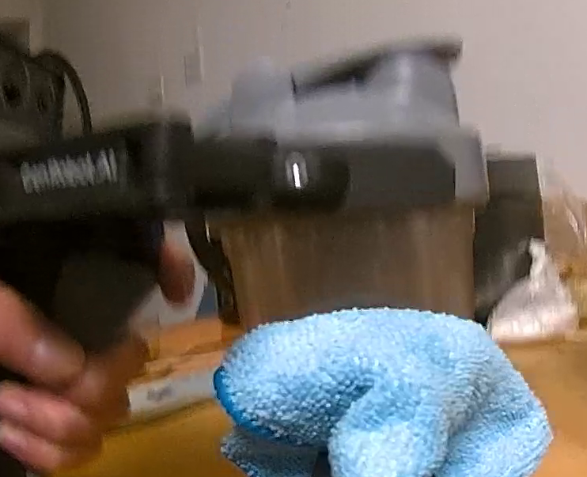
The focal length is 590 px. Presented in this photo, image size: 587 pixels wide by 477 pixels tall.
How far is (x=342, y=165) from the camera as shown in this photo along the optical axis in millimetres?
145

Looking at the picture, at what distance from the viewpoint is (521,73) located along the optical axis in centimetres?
102.4

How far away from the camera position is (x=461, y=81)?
112.1 cm

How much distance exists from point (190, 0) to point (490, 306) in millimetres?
1516

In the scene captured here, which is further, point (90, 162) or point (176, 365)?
point (176, 365)

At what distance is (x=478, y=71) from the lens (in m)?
1.09

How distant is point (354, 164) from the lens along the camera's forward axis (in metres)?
0.15

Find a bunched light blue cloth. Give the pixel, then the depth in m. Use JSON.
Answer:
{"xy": [373, 376], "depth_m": 0.108}

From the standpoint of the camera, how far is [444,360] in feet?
0.37

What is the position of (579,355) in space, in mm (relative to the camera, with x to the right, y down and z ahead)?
(274, 108, 512)

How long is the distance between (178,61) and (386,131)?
1.81 m

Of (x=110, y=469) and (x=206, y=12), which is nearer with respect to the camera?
(x=110, y=469)

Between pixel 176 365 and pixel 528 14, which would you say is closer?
pixel 176 365

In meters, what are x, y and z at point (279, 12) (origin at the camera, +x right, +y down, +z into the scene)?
(-0.049, -0.598, 1.477)

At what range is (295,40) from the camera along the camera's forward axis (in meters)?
1.45

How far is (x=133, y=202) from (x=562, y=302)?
0.60 metres

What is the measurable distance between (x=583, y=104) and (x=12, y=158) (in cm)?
101.4

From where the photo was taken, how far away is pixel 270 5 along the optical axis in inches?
59.20
